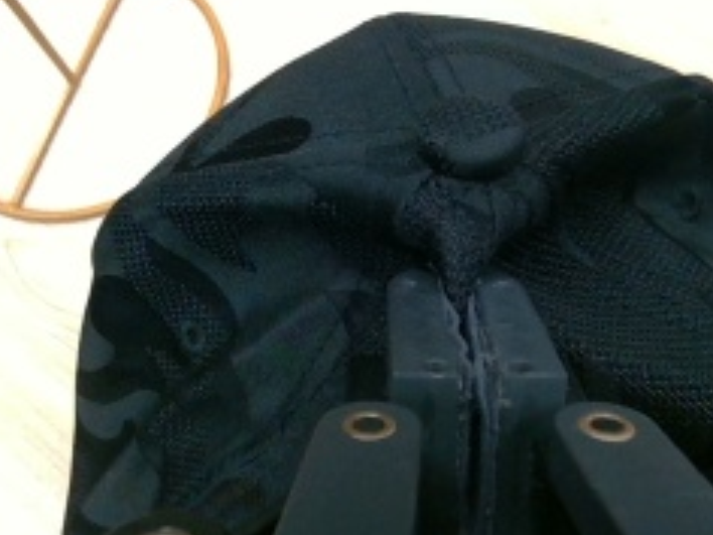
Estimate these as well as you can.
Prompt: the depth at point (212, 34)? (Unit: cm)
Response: 37.0 centimeters

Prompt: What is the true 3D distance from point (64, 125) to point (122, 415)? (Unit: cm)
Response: 25.1 centimeters

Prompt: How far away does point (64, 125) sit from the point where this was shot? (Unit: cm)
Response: 35.9 centimeters

